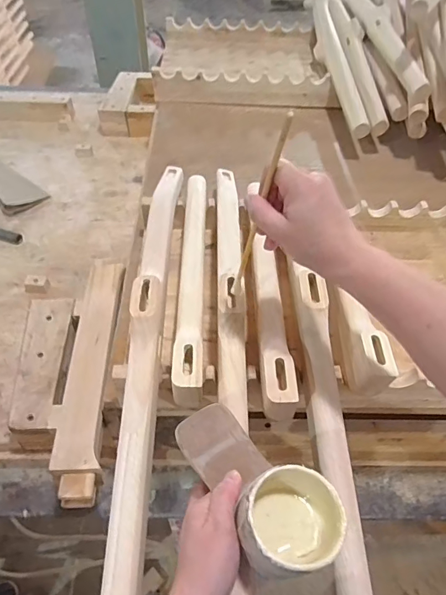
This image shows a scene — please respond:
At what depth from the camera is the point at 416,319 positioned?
338 mm

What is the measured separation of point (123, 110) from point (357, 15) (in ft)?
2.11

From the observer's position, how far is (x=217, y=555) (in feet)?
1.05

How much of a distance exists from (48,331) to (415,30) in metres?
1.01

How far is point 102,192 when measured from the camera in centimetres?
112.7

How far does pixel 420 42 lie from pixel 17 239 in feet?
3.21

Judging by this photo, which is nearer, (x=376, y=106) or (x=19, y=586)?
(x=376, y=106)

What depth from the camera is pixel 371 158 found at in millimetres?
968

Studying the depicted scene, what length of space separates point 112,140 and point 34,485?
0.95 m

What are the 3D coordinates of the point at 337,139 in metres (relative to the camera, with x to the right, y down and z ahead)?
(0.254, -0.347, 1.015)

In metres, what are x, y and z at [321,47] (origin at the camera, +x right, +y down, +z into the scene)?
(0.246, -0.620, 1.168)

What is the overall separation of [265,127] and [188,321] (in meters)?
0.66

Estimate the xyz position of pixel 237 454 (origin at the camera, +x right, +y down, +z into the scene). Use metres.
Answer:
(0.013, 0.147, 0.393)

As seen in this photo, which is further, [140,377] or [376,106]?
[376,106]

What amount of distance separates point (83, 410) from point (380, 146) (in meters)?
0.84

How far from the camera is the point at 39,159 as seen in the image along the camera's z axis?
47.77 inches

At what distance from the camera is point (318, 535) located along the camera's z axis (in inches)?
13.49

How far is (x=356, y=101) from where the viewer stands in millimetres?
945

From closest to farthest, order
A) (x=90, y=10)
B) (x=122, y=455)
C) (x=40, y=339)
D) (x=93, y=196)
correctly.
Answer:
(x=122, y=455) < (x=40, y=339) < (x=93, y=196) < (x=90, y=10)

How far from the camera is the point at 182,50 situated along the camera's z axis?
4.120ft

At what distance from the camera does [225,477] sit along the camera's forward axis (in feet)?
1.23

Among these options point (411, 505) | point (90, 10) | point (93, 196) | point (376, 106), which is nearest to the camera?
point (411, 505)

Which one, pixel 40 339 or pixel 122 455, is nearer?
pixel 122 455
